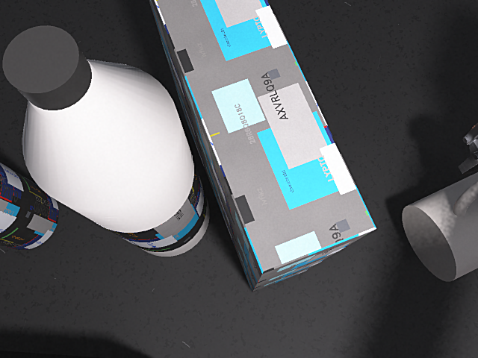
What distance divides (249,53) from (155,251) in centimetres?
24.5

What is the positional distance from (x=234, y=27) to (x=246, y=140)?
63 mm

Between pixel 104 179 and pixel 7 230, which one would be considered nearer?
pixel 104 179

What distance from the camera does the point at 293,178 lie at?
21.7cm

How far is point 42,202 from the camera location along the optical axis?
43.6 cm

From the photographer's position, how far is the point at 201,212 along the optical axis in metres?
0.405

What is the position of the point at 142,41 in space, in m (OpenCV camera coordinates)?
(-0.113, -0.162, 0.535)

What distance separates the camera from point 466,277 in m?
0.458

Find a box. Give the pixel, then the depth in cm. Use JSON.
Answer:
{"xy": [260, 136], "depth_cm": 22.3}

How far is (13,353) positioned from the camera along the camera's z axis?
0.431 metres

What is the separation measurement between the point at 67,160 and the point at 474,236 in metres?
0.315

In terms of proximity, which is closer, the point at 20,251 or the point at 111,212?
the point at 111,212

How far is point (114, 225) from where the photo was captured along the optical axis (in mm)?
290

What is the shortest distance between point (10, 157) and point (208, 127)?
14.14 inches

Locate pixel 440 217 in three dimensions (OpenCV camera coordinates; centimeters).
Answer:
(16.5, 3.1, 37.4)

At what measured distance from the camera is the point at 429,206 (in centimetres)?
38.5

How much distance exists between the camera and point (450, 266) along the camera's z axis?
378mm

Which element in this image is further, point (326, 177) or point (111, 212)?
point (111, 212)
